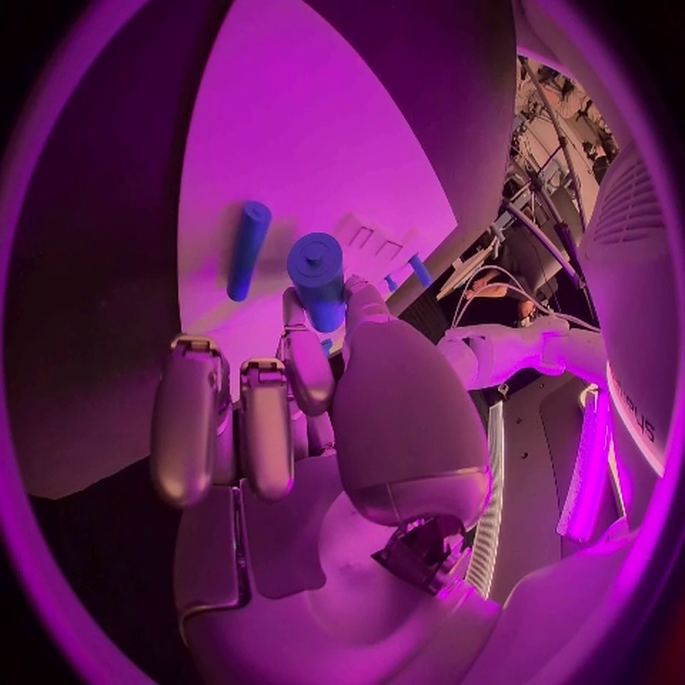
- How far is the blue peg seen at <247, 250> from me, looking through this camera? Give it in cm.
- 8.5 cm
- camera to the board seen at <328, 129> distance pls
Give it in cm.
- 7.2 cm
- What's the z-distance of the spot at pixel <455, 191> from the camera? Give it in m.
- 0.197 m
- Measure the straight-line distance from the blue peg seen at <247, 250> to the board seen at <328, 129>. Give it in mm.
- 64 mm
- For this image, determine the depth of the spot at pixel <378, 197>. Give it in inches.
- 5.3 in
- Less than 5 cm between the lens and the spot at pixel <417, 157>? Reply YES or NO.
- NO
